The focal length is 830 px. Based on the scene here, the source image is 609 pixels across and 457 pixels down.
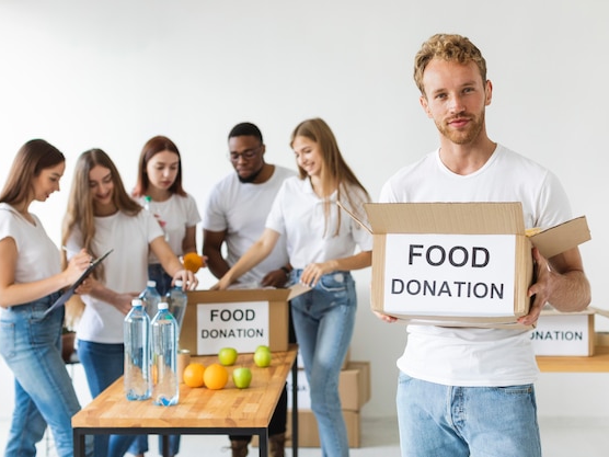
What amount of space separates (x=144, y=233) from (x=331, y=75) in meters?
1.95

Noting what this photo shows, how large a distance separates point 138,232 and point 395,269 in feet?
6.22

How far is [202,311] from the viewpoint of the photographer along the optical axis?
295 cm

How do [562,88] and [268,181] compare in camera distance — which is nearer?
[268,181]

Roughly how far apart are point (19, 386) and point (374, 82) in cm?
267

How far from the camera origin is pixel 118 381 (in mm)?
2568

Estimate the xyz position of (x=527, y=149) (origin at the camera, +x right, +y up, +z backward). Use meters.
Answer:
(1.28, 0.45, -4.75)

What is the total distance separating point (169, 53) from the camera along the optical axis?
193 inches

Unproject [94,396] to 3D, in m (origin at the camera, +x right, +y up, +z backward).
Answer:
(-0.83, -0.66, -3.27)

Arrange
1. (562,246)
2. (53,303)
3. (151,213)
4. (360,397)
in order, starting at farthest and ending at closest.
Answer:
(360,397)
(151,213)
(53,303)
(562,246)

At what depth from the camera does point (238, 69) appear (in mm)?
4883

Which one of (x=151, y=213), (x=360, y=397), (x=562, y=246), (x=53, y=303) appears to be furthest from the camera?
(x=360, y=397)

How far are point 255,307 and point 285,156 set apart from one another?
2.01 m

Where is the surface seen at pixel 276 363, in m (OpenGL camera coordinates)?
(-0.10, -0.47, -2.86)

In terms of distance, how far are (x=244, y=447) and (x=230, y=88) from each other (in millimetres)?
2124

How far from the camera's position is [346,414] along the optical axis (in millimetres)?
4344

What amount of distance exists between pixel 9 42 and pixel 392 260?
13.3 feet

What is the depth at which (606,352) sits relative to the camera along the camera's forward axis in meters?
3.06

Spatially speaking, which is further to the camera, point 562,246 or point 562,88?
point 562,88

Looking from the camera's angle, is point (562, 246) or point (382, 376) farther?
point (382, 376)

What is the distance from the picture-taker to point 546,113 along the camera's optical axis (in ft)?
15.5

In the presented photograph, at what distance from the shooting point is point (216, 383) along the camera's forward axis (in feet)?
8.13

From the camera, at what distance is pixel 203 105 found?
490cm
